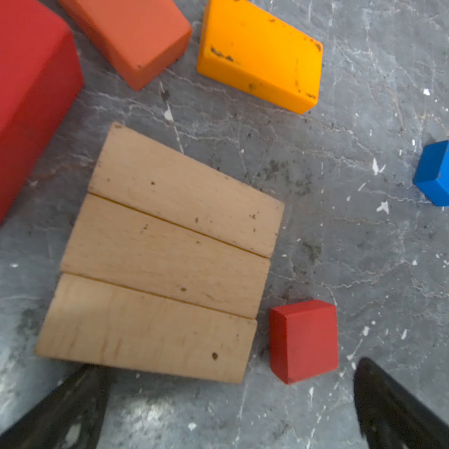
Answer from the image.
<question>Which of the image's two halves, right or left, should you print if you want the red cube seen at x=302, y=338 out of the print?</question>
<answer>left</answer>
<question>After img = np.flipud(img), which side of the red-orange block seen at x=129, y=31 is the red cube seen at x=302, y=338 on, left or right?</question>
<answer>right</answer>
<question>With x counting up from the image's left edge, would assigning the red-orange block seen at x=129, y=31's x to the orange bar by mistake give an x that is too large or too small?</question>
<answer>too small</answer>
